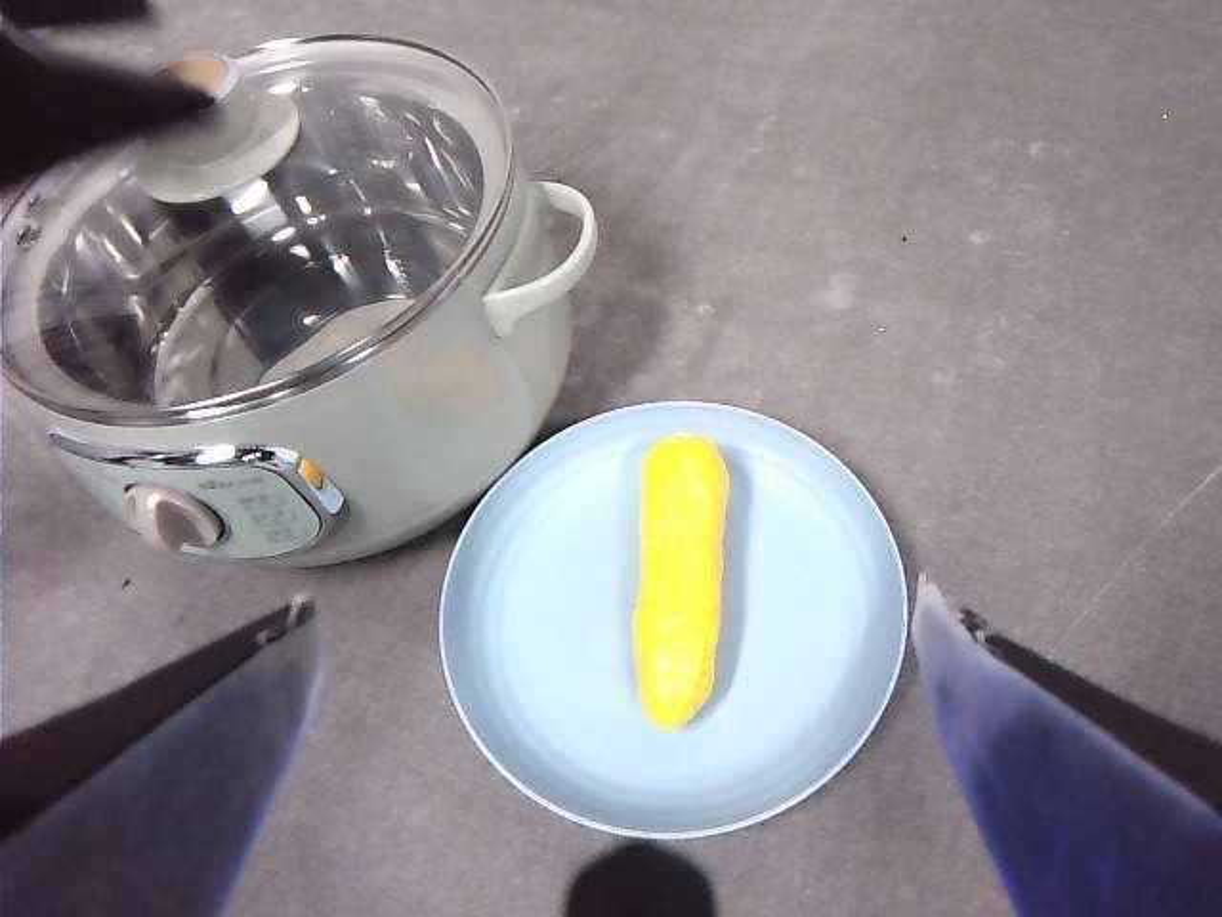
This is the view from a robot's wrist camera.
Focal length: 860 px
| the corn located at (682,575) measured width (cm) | 4 |
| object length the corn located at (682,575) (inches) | 5 |
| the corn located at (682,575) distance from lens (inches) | 14 |
